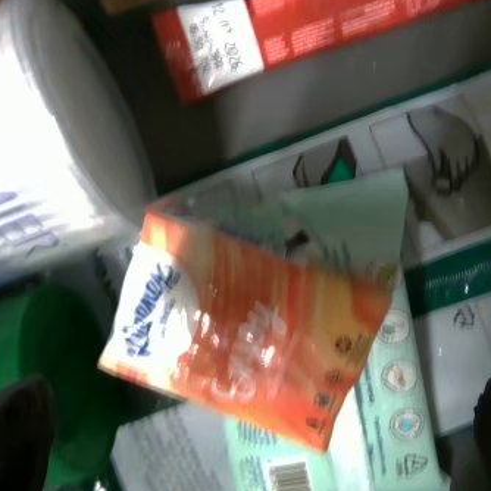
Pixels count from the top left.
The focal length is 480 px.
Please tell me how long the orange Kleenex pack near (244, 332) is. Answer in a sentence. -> It's 0.071 meters long.
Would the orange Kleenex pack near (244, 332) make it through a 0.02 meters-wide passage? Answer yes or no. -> No
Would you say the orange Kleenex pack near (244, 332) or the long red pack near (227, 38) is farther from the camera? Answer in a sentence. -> I'd go with the long red pack.
